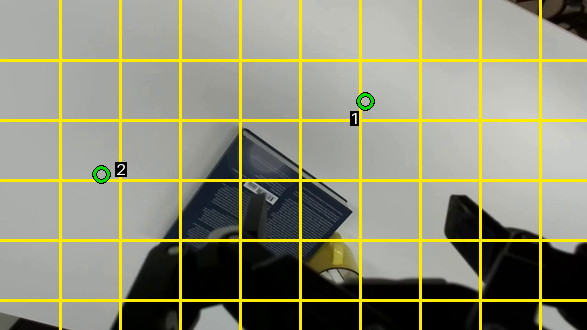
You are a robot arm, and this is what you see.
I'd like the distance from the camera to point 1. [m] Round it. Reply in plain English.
About 0.50m from the camera.

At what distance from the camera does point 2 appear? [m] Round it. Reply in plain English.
The camera is 0.53m from point 2.

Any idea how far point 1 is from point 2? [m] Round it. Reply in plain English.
That's roughly 0.42m.

